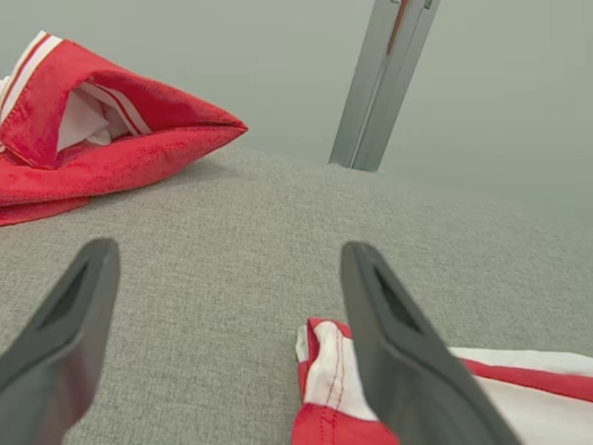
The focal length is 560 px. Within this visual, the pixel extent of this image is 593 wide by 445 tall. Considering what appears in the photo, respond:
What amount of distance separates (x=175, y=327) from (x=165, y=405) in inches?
1.76

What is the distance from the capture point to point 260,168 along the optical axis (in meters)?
0.445

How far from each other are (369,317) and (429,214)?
13.94 inches

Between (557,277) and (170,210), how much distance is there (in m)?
0.256

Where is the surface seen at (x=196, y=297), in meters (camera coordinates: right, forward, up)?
(-0.052, 0.281, -0.038)

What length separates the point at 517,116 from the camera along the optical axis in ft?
2.578

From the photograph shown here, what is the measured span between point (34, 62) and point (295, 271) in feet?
0.702

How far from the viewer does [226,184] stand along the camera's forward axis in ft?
1.300

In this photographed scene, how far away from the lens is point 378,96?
771 mm

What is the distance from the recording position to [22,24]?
2.284 feet

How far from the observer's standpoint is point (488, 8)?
2.351 ft

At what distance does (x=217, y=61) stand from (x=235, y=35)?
4.1 centimetres

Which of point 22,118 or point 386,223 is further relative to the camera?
point 386,223

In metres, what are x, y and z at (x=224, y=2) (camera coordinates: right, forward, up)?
(-0.092, 0.699, 0.279)

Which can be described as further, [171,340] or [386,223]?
[386,223]

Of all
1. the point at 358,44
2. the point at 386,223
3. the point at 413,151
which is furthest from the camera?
the point at 413,151

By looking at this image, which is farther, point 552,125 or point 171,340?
point 552,125

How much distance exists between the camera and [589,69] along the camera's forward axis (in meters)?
0.755

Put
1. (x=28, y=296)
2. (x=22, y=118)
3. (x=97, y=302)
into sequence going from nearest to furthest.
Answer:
(x=97, y=302)
(x=28, y=296)
(x=22, y=118)

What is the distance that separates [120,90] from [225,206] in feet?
0.330

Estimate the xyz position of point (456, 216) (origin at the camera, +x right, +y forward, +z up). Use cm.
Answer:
(11.9, 44.3, 0.4)

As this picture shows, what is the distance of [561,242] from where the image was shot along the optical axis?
17.53 inches

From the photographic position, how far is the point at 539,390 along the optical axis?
10.79 inches
